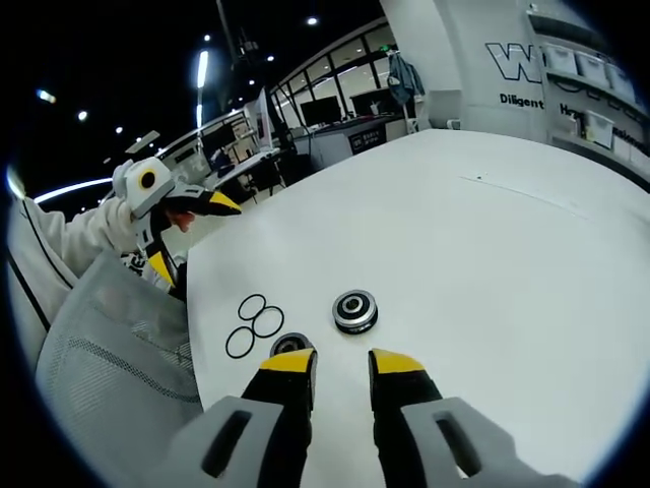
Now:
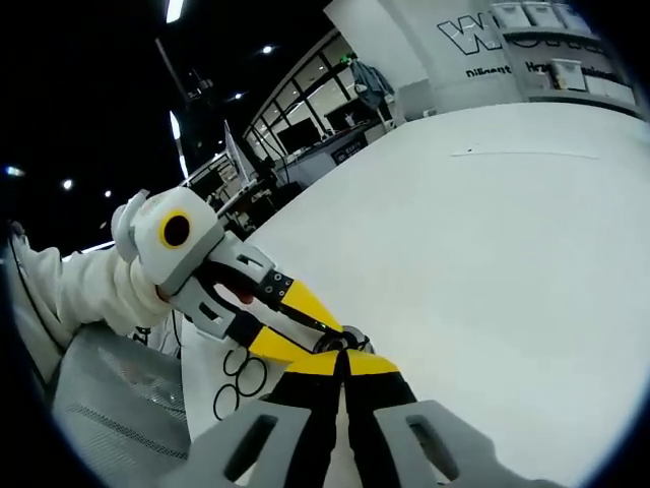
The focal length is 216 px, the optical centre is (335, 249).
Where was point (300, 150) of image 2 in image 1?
[318, 125]
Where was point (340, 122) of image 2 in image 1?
[364, 108]
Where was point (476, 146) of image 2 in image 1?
[486, 176]
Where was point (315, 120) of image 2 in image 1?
[340, 99]
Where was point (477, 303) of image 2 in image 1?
[451, 295]
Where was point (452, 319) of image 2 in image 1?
[431, 301]
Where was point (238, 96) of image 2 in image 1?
[270, 58]
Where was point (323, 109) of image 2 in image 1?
[350, 90]
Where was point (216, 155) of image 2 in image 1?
[233, 110]
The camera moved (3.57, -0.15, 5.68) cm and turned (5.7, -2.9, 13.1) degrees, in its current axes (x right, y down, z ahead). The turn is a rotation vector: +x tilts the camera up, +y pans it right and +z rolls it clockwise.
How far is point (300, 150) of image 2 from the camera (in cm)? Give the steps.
Same point in image 1: (318, 125)
Lens distortion: too large to triangulate
Depth ≈ 254.9 cm
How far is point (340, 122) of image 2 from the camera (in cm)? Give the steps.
Same point in image 1: (364, 108)
Lens distortion: too large to triangulate
Depth ≈ 290.3 cm
